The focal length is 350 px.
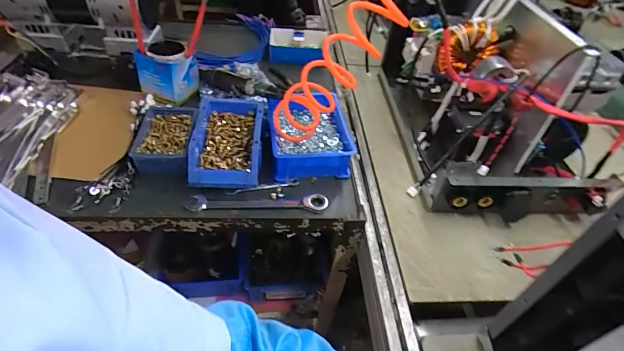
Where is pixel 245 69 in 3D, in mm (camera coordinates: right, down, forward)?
(-154, -246, 818)

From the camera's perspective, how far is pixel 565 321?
1.202 ft

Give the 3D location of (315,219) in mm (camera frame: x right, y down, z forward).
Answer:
(6, 72, 584)

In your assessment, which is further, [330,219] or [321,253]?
[321,253]

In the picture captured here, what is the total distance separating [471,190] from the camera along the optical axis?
0.57 m

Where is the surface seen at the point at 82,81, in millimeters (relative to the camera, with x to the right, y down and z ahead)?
(-536, -218, 822)

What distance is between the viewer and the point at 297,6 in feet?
3.81

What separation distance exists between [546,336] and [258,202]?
0.43 metres

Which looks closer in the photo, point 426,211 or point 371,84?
point 426,211

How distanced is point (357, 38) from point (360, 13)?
400mm

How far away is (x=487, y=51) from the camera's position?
65.1 cm

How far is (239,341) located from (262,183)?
0.36m

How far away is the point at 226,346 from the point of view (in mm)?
268

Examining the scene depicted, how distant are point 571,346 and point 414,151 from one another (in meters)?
0.42

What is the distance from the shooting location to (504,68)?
592 millimetres

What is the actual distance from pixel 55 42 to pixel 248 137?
54.8cm

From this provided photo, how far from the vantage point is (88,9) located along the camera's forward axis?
74.5 centimetres

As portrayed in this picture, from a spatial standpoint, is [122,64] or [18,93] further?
[122,64]

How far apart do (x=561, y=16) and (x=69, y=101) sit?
1.00m

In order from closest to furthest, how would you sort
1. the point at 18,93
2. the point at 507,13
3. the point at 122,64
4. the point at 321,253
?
the point at 507,13 < the point at 18,93 < the point at 122,64 < the point at 321,253

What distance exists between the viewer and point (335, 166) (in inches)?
24.95

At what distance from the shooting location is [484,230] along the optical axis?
62.3 centimetres

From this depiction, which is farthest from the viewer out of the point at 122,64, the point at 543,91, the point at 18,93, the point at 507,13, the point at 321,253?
the point at 321,253
